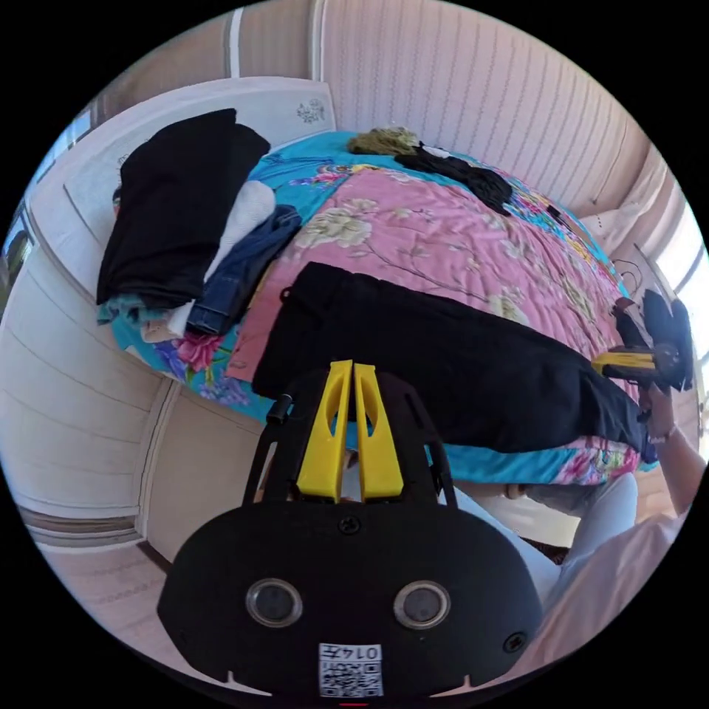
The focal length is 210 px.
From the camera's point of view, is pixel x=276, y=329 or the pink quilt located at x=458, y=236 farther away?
The farther one is the pink quilt located at x=458, y=236.
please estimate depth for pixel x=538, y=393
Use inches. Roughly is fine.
Its depth is about 9 in.
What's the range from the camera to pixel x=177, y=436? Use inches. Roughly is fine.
It's 29 in away.
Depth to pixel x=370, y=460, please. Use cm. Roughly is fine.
7 cm, roughly.
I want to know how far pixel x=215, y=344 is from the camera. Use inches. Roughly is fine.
It's 12 in away.
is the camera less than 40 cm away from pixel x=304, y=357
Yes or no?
yes
